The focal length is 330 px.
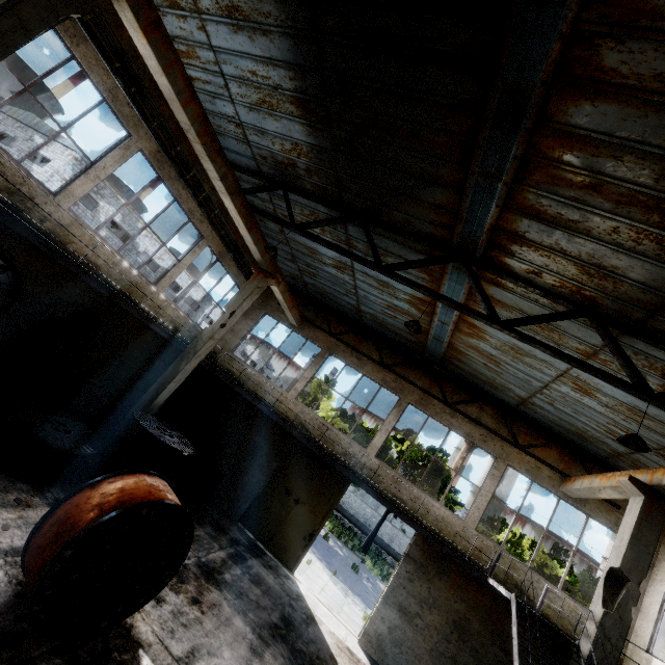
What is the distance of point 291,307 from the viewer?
570 inches

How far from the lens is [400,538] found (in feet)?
101

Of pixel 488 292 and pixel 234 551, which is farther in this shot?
pixel 234 551

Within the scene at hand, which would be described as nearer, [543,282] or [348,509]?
[543,282]

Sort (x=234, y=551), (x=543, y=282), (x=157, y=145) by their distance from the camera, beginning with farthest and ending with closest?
(x=234, y=551) → (x=157, y=145) → (x=543, y=282)

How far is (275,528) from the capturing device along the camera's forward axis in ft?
41.4

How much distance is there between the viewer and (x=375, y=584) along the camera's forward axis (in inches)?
800

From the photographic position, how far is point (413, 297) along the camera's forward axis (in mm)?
11133

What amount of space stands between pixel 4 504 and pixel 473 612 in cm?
1267

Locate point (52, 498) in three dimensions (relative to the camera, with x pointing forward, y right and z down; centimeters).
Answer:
(696, -586, 347)

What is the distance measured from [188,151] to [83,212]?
25.5 meters

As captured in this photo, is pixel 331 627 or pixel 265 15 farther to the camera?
pixel 331 627

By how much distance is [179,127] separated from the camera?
10.1 m

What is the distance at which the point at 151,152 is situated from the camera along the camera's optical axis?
9.76 m

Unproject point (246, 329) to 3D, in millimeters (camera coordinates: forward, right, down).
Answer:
(16359, -4218, -128)

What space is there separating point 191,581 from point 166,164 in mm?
11398

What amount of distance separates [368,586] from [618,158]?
2208cm

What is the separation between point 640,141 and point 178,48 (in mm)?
9812

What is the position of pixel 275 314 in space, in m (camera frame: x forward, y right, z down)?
(16.52, -2.81, -0.90)

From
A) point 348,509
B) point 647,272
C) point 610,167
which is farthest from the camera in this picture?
point 348,509

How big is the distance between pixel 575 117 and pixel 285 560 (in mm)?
14509

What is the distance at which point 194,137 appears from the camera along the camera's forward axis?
7598mm

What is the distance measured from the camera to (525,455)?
480 inches
